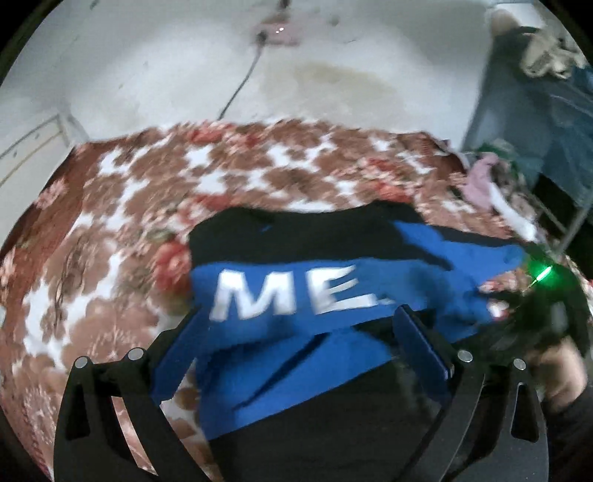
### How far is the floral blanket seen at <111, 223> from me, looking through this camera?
38.0 centimetres

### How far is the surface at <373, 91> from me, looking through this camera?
80.9 centimetres

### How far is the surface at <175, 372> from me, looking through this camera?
6.8 centimetres

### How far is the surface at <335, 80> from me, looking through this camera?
75.3 centimetres

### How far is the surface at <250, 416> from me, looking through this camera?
19.4 centimetres

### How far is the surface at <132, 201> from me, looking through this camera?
44.3 centimetres

